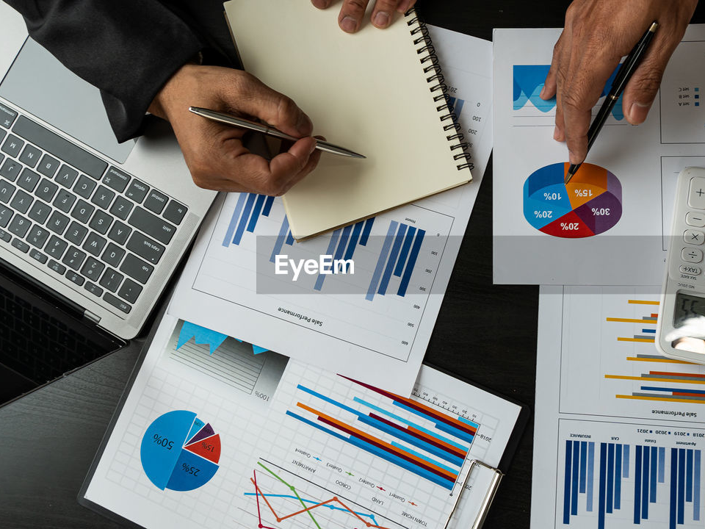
**How far away from the viewer does the silver pen near x=269, y=131 sit? Tell me briefly.**
Measured from the camera, the silver pen near x=269, y=131 is 49.1 centimetres away.

**Does the white paper sheet near x=358, y=301 measure less than 30 centimetres from side to side? (Y/N)**
Y

**How long is it, the silver pen near x=269, y=131? Tell me briefly.**
The estimated length of the silver pen near x=269, y=131 is 12.7 centimetres.

**What length does the black pen near x=615, y=92 have? Tell me briefly.**
Lengthwise, the black pen near x=615, y=92 comes in at around 12.9 centimetres.

